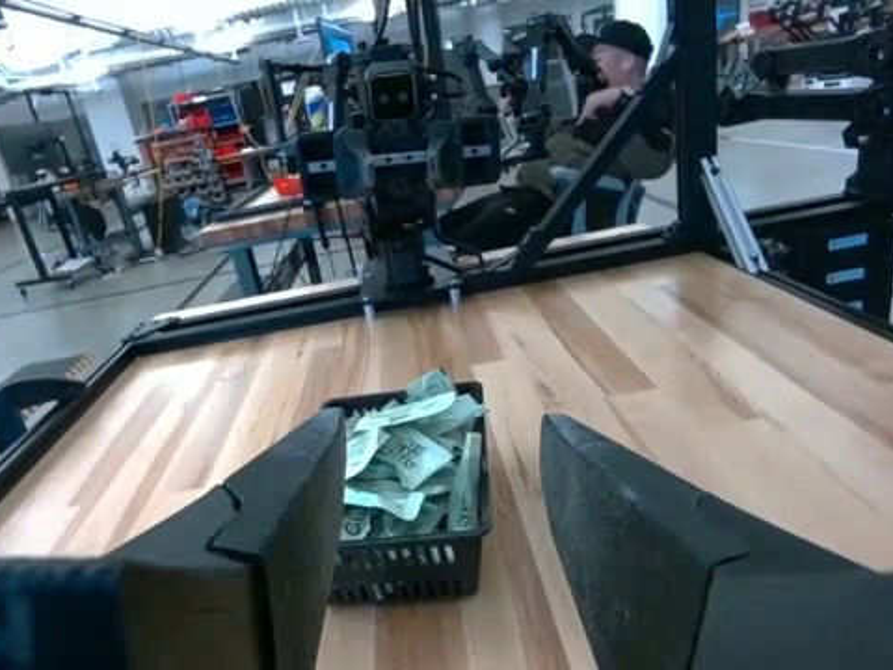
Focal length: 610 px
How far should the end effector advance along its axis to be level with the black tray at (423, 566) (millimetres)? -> 145 millimetres
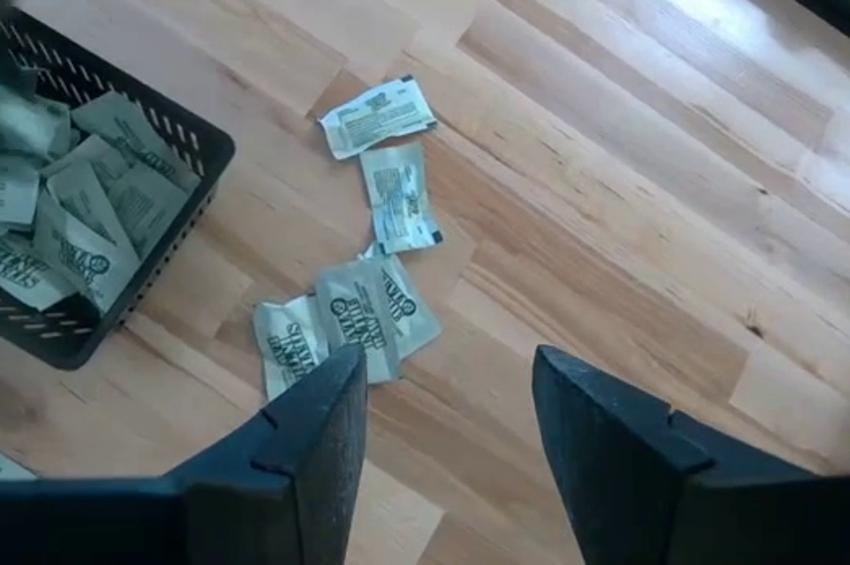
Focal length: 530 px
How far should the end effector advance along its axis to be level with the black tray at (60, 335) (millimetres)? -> 97 millimetres
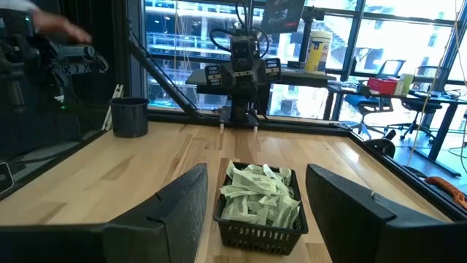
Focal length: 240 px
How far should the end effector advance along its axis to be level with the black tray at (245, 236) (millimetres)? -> 133 millimetres
